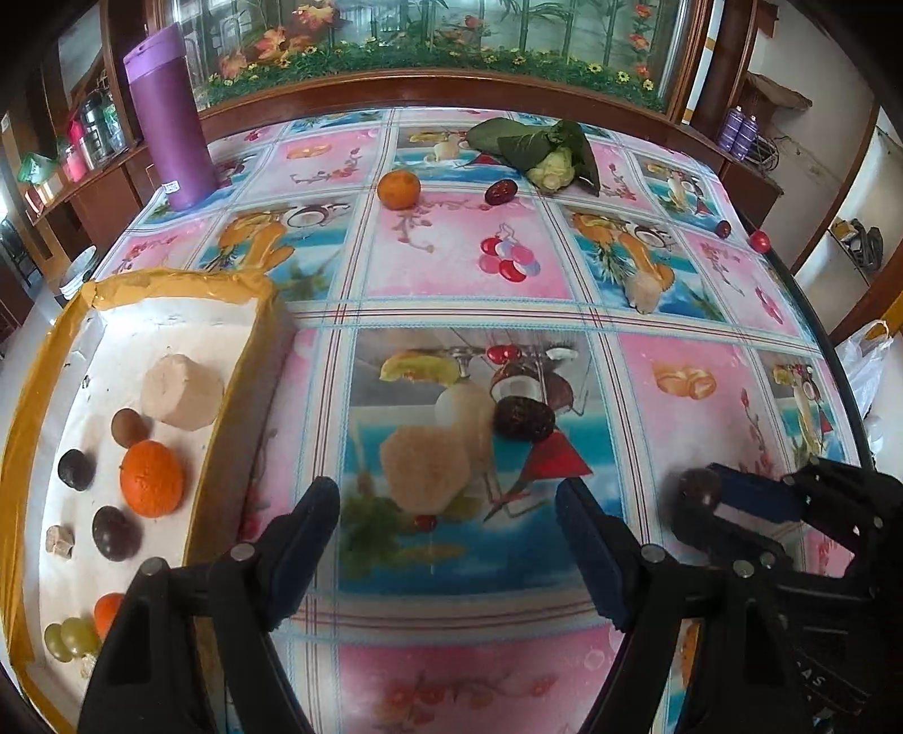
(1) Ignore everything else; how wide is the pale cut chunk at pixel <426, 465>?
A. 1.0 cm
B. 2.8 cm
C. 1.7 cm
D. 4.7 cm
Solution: B
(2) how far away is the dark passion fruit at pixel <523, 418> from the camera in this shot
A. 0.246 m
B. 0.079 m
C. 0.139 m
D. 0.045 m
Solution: C
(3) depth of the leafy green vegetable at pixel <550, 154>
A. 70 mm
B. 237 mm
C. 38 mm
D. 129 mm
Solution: B
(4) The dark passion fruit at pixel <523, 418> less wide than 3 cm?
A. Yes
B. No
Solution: A
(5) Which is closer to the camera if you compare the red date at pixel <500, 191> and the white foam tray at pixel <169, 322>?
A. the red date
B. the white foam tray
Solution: B
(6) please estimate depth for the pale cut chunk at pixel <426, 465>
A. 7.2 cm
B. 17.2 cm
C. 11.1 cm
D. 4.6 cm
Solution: C
